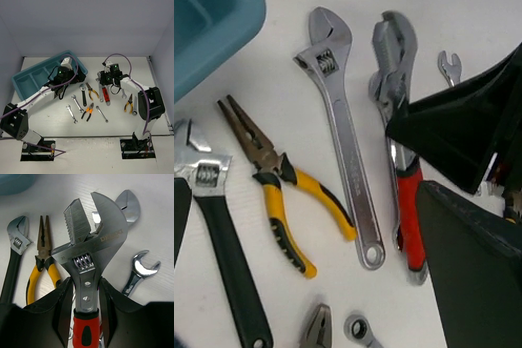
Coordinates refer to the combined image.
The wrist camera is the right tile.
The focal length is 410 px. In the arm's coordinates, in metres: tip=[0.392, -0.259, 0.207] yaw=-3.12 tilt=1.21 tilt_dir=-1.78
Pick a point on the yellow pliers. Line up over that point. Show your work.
Yellow pliers: pixel (280, 198)
Going straight down, the gripper lands at: (182, 219)
Error right in the image ≈ 0.072 m
Error up in the image ≈ 0.019 m
Image right, in the arm's axes = (cos(yaw), sin(yaw)) = (cos(-3.12), sin(-3.12)) = (-1.000, -0.022)
Image up, in the arm's axes = (-sin(yaw), cos(yaw)) = (0.022, -1.000)
Move = error right × image right + error up × image up = 0.072 × (-1.000, -0.022) + 0.019 × (0.022, -1.000) = (-0.072, -0.021) m
Target = tip + move = (0.392, -0.259) + (-0.072, -0.021) = (0.320, -0.280) m
Distance to move = √((-0.072)² + (-0.021)²) = 0.075 m
Lined up before the move (within 0.02 m)? 0.075 ≥ 0.02, so no
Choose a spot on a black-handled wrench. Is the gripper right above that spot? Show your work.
Black-handled wrench: pixel (222, 240)
Going straight down, the gripper lands at: (182, 219)
Error right in the image ≈ 0.030 m
Error up in the image ≈ -0.014 m
Image right, in the arm's axes = (cos(yaw), sin(yaw)) = (cos(-3.12), sin(-3.12)) = (-1.000, -0.022)
Image up, in the arm's axes = (-sin(yaw), cos(yaw)) = (0.022, -1.000)
Move = error right × image right + error up × image up = 0.030 × (-1.000, -0.022) + (-0.014) × (0.022, -1.000) = (-0.030, 0.013) m
Target = tip + move = (0.392, -0.259) + (-0.030, 0.013) = (0.362, -0.246) m
Distance to move = √((-0.030)² + 0.013²) = 0.033 m
Lined up (within 0.02 m)? 0.033 ≥ 0.02, so no
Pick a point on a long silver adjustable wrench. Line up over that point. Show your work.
Long silver adjustable wrench: pixel (343, 145)
Going straight down, the gripper lands at: (182, 219)
Error right in the image ≈ 0.136 m
Error up in the image ≈ 0.073 m
Image right, in the arm's axes = (cos(yaw), sin(yaw)) = (cos(-3.12), sin(-3.12)) = (-1.000, -0.022)
Image up, in the arm's axes = (-sin(yaw), cos(yaw)) = (0.022, -1.000)
Move = error right × image right + error up × image up = 0.136 × (-1.000, -0.022) + 0.073 × (0.022, -1.000) = (-0.134, -0.076) m
Target = tip + move = (0.392, -0.259) + (-0.134, -0.076) = (0.258, -0.335) m
Distance to move = √((-0.134)² + (-0.076)²) = 0.154 m
Lined up before the move (within 0.02 m)? 0.154 ≥ 0.02, so no
